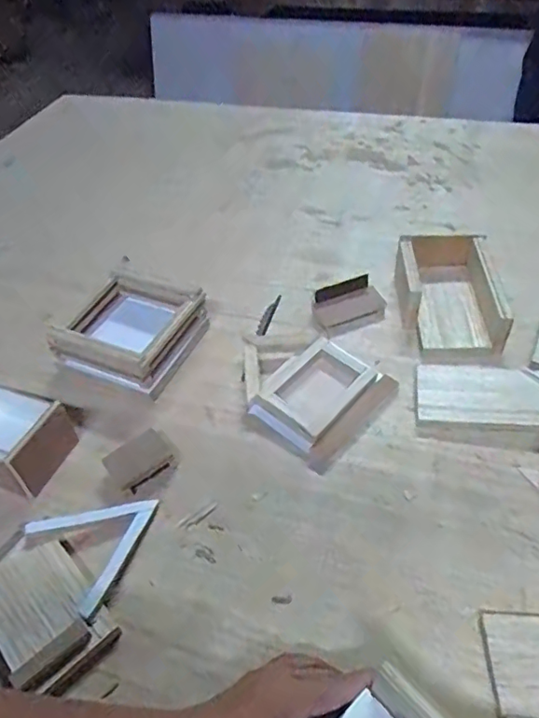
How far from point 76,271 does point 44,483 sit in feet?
1.996

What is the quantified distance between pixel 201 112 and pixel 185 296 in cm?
53.9

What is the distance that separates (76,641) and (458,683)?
0.988 feet

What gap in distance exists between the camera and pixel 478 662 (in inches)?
16.45

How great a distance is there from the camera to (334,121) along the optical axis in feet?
3.512

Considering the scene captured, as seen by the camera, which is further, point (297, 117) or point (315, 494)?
point (297, 117)

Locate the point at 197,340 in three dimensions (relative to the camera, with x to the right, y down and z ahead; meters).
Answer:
(-0.090, -0.023, 0.663)

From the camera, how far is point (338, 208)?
0.881m

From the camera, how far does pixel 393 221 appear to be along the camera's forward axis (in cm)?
82.9

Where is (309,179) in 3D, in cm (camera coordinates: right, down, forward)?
(7.1, -32.1, 95.2)

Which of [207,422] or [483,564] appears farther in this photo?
[207,422]

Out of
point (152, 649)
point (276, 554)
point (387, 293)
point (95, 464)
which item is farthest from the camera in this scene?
point (387, 293)

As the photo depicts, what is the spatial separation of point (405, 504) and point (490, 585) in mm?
98

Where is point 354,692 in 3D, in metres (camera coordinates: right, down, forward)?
(0.059, 0.230, 0.366)

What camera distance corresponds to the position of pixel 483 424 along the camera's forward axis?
21.98 inches

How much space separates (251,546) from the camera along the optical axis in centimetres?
49.5

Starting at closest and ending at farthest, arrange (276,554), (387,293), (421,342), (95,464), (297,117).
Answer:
(276,554) < (95,464) < (421,342) < (387,293) < (297,117)

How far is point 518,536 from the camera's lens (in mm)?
485

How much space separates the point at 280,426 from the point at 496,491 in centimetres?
22.2

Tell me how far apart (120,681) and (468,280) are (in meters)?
0.597

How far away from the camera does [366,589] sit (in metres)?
0.460

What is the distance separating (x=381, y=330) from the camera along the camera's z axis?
0.674 m

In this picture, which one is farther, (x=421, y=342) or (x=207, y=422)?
(x=421, y=342)
